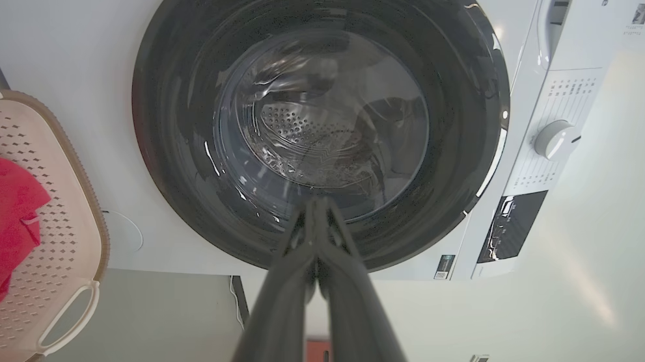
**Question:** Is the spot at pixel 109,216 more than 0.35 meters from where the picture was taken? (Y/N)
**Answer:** Y.

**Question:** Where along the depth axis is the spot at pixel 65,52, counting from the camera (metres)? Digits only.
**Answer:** 0.399

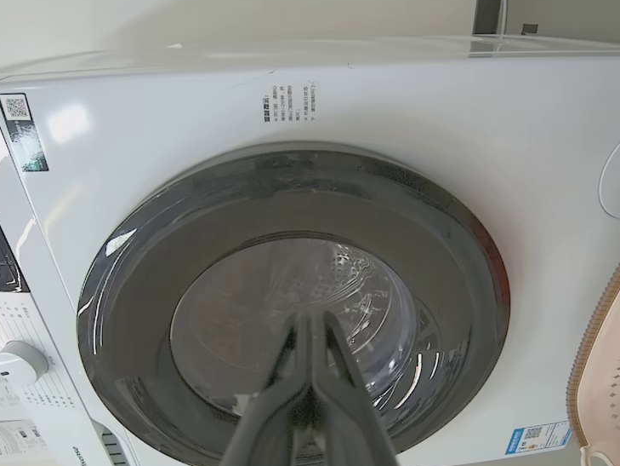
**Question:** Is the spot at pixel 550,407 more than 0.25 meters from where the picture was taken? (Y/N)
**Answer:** Y.

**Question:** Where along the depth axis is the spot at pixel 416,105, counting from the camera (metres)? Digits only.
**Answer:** 0.380

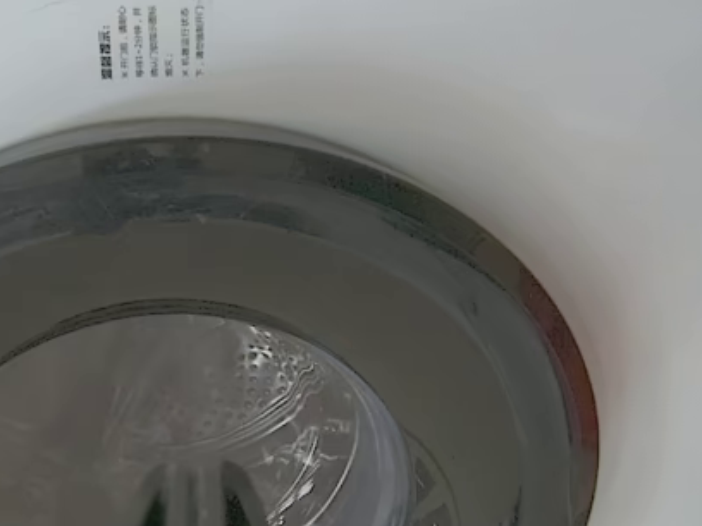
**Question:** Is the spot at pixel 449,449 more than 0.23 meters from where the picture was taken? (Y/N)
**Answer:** Y.

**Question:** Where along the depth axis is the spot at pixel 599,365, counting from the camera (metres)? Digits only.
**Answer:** 0.503

